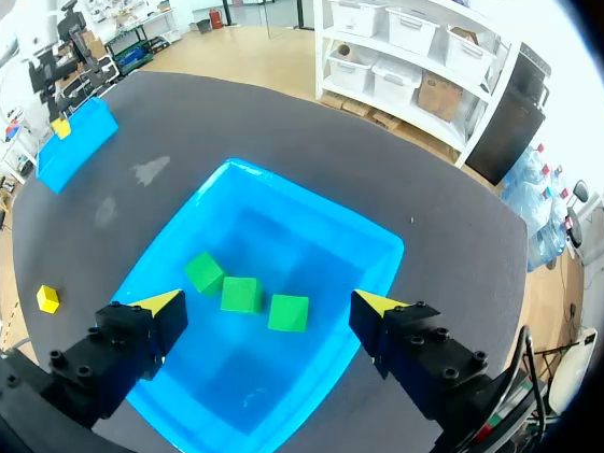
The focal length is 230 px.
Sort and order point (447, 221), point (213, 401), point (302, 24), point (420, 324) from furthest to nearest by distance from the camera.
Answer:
point (302, 24) → point (447, 221) → point (213, 401) → point (420, 324)

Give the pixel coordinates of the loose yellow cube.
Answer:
(47, 297)

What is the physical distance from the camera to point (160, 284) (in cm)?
18.1

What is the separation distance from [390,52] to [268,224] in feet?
4.110

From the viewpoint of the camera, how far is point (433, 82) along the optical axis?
0.983 meters

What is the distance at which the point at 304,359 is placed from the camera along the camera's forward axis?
181 mm

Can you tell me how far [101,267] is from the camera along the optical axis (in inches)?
8.60

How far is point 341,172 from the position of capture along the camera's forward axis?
0.907ft

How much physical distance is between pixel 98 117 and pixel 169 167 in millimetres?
254

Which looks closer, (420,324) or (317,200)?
(420,324)

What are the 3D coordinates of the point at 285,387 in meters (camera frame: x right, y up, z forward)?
(-0.010, -0.147, 0.168)

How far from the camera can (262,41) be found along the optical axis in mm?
2095

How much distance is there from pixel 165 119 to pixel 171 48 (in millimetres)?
3765

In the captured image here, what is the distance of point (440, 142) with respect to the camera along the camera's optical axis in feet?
4.136

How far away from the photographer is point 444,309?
0.202m

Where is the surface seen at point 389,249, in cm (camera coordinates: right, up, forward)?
(6.6, -1.8, 16.4)

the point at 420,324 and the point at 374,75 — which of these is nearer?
the point at 420,324

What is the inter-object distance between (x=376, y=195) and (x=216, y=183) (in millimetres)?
180
